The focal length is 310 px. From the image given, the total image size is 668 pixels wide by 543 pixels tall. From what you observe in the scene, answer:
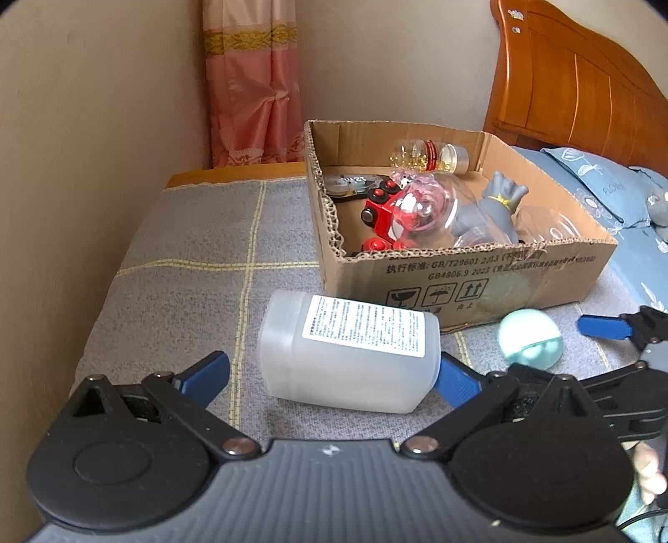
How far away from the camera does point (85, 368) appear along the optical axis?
0.166 meters

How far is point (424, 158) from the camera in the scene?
1.071 feet

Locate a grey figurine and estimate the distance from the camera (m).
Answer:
[489,211], 0.229 m

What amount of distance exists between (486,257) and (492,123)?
39.79 inches

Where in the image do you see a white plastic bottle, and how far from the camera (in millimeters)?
(347,351), 122 millimeters

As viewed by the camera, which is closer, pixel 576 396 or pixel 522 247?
pixel 576 396

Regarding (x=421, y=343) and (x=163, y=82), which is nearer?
(x=421, y=343)

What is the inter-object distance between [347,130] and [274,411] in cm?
30.5

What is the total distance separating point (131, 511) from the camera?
3.5cm

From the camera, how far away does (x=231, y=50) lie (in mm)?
524

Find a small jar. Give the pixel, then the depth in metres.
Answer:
(434, 156), 0.326 metres

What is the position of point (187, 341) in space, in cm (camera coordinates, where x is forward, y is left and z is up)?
(19.6, 9.9, -4.1)

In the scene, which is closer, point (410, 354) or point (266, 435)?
point (410, 354)

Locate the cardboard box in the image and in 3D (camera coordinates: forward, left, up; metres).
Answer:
[480, 276], at (0.172, -0.090, 0.003)

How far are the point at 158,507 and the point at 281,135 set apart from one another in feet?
2.593

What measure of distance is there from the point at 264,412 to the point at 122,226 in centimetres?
33.0

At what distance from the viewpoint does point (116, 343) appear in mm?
185

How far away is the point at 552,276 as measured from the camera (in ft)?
0.621

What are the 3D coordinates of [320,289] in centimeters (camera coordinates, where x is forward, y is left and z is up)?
(23.9, 0.8, -0.6)

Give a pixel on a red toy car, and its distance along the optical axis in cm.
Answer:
(386, 219), 23.9 cm

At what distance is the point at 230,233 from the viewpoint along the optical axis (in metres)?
0.279

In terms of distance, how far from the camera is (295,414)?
16.9 cm

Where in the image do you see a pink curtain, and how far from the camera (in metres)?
(255, 84), 0.607 metres
